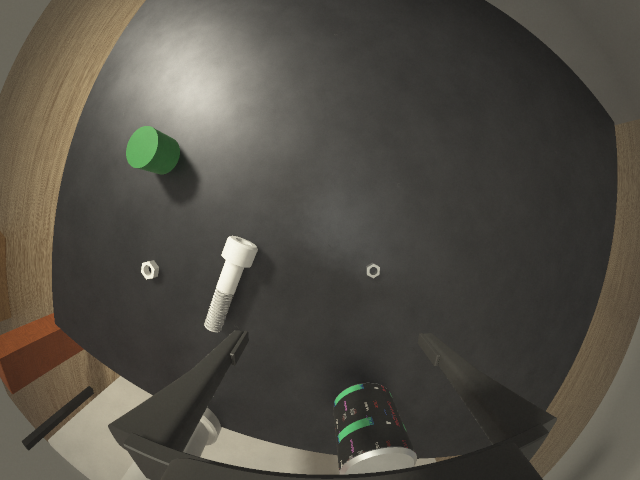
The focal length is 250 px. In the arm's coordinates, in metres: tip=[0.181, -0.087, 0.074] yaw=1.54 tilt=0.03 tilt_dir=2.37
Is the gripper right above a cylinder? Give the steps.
Cylinder: pixel (152, 151)
Going straight down, the gripper lands at: (326, 285)
Gap right in the picture ~ -0.170 m
Gap up in the picture ~ 0.130 m
Picture right, in the arm's axes = (cos(yaw), sin(yaw)) = (cos(1.54), sin(1.54)) = (0.031, 1.000)
Picture up, in the arm's axes = (-sin(yaw), cos(yaw)) = (-1.000, 0.031)
Move = gap right * picture right + gap up * picture up = -0.170 * (0.031, 1.000) + 0.130 * (-1.000, 0.031) = (-0.135, -0.166) m
Goal = tip + move = (0.181, -0.087) + (-0.135, -0.166) = (0.046, -0.253) m
Length of the move = sqrt((-0.135)**2 + (-0.166)**2) = 0.214 m
Lined up (within 0.02 m)? 0.214 >= 0.02, so no
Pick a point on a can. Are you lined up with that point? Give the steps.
Can: pixel (370, 431)
Going straight down, the gripper lands at: (326, 285)
Gap right in the picture ~ 0.043 m
Gap up in the picture ~ -0.121 m
Picture right, in the arm's axes = (cos(yaw), sin(yaw)) = (cos(1.54), sin(1.54)) = (0.031, 1.000)
Picture up, in the arm's axes = (-sin(yaw), cos(yaw)) = (-1.000, 0.031)
Move = gap right * picture right + gap up * picture up = 0.043 * (0.031, 1.000) + (-0.121) * (-1.000, 0.031) = (0.122, 0.039) m
Goal = tip + move = (0.181, -0.087) + (0.122, 0.039) = (0.303, -0.048) m
Length of the move = sqrt(0.122**2 + 0.039**2) = 0.128 m
Lined up (within 0.02 m)? 0.128 >= 0.02, so no
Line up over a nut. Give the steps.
Nut: pixel (376, 272)
Going straight down, the gripper lands at: (326, 285)
Gap right in the picture ~ 0.050 m
Gap up in the picture ~ 0.016 m
Picture right, in the arm's axes = (cos(yaw), sin(yaw)) = (cos(1.54), sin(1.54)) = (0.031, 1.000)
Picture up, in the arm's axes = (-sin(yaw), cos(yaw)) = (-1.000, 0.031)
Move = gap right * picture right + gap up * picture up = 0.050 * (0.031, 1.000) + 0.016 * (-1.000, 0.031) = (-0.014, 0.050) m
Goal = tip + move = (0.181, -0.087) + (-0.014, 0.050) = (0.167, -0.037) m
Length of the move = sqrt((-0.014)**2 + 0.050**2) = 0.052 m
Lined up before moving (within 0.02 m)? 0.052 >= 0.02, so no
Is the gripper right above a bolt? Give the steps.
Bolt: pixel (229, 279)
Going straight down, the gripper lands at: (326, 285)
Gap right in the picture ~ -0.091 m
Gap up in the picture ~ 0.008 m
Picture right, in the arm's axes = (cos(yaw), sin(yaw)) = (cos(1.54), sin(1.54)) = (0.031, 1.000)
Picture up, in the arm's axes = (-sin(yaw), cos(yaw)) = (-1.000, 0.031)
Move = gap right * picture right + gap up * picture up = -0.091 * (0.031, 1.000) + 0.008 * (-1.000, 0.031) = (-0.011, -0.091) m
Goal = tip + move = (0.181, -0.087) + (-0.011, -0.091) = (0.170, -0.178) m
Length of the move = sqrt((-0.011)**2 + (-0.091)**2) = 0.092 m
Lined up (within 0.02 m)? 0.092 >= 0.02, so no
